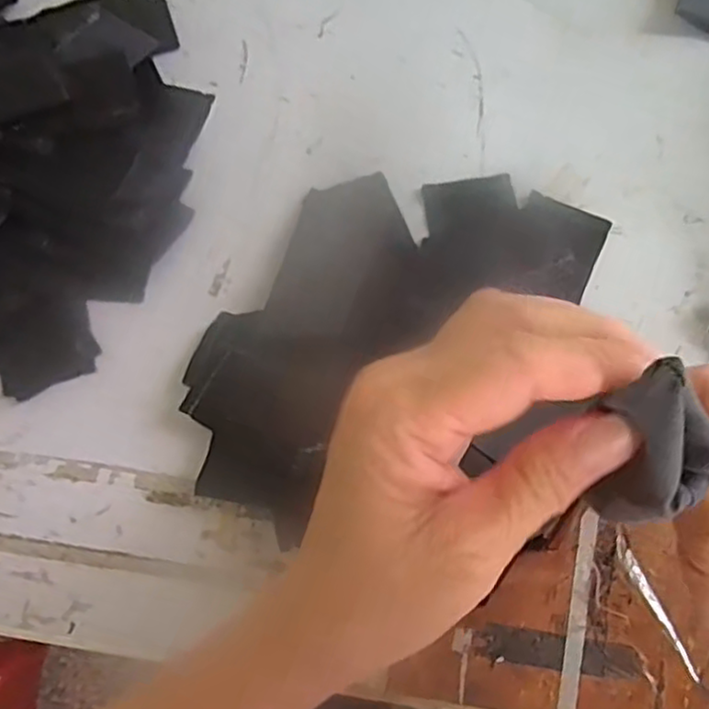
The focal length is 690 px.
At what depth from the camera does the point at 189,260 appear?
0.46m

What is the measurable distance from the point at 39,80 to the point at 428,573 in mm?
444

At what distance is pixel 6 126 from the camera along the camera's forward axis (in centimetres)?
47.6

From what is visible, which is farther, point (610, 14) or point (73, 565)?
point (610, 14)

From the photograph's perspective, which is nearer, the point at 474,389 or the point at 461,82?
the point at 474,389

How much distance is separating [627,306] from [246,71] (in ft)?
1.00

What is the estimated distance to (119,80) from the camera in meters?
0.50

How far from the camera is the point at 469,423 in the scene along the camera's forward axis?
16.0 centimetres

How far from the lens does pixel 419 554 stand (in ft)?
0.53

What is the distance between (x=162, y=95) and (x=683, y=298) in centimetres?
36.2

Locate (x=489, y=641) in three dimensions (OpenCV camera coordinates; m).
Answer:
(0.071, 0.149, 0.333)

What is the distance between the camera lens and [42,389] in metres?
0.44

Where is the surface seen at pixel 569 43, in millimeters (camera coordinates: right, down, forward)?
(151, -209, 487)

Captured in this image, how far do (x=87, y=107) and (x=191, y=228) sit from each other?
9.8 cm

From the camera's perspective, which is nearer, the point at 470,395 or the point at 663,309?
the point at 470,395

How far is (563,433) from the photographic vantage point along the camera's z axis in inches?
6.44

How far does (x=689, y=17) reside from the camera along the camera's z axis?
466 millimetres

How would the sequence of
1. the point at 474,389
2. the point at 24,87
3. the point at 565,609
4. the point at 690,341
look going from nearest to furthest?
1. the point at 474,389
2. the point at 565,609
3. the point at 690,341
4. the point at 24,87

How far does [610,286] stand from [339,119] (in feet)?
0.70

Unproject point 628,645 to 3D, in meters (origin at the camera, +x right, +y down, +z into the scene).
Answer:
(0.142, 0.150, 0.321)

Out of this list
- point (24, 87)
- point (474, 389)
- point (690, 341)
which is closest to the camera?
point (474, 389)

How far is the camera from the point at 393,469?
0.16m

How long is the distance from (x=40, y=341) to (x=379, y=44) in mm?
297
